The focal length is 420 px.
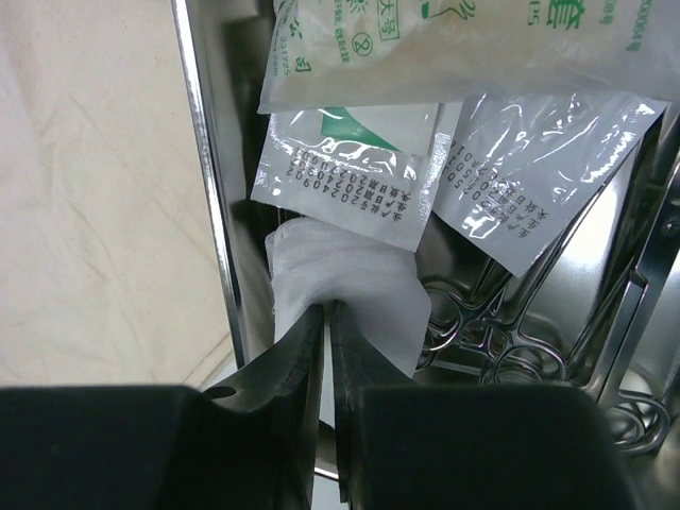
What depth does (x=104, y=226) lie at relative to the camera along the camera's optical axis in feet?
0.743

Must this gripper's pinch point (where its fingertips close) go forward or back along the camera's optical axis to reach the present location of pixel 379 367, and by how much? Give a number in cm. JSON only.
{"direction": "back", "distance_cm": 6.1}

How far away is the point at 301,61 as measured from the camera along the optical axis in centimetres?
10.1

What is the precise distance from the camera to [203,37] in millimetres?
115

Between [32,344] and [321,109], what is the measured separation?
320 mm

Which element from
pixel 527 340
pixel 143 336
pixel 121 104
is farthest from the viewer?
pixel 143 336

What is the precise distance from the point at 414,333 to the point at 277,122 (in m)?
0.083

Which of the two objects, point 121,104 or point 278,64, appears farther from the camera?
point 121,104

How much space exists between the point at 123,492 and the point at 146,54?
0.615 feet

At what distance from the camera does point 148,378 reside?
27.0cm

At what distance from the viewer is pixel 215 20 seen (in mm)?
118

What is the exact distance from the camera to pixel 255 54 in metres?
0.137

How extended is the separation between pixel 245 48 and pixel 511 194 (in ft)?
0.307

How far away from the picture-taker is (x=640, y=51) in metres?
0.071

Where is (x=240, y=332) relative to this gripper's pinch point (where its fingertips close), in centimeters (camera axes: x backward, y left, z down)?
(-0.3, 3.2, 0.8)

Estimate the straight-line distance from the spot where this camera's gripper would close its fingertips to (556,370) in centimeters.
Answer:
8.8

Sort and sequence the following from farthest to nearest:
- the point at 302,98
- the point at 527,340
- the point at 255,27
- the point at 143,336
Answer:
the point at 143,336
the point at 527,340
the point at 255,27
the point at 302,98

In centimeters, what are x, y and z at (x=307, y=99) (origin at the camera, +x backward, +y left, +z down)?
(-11.3, 0.9, -4.3)

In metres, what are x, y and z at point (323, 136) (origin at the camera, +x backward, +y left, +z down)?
(-0.132, 0.006, -0.038)

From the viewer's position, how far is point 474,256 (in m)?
0.151

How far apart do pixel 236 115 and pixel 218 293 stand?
0.337ft

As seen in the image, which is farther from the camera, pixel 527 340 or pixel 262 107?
pixel 527 340

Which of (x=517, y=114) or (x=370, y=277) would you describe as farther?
(x=370, y=277)

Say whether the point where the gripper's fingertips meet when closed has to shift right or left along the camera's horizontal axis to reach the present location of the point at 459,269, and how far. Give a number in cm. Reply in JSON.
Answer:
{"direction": "right", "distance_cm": 4.8}

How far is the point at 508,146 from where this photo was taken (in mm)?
117

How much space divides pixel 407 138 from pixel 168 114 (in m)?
0.112

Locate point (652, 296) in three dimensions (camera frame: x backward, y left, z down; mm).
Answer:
(-133, -99, 12)
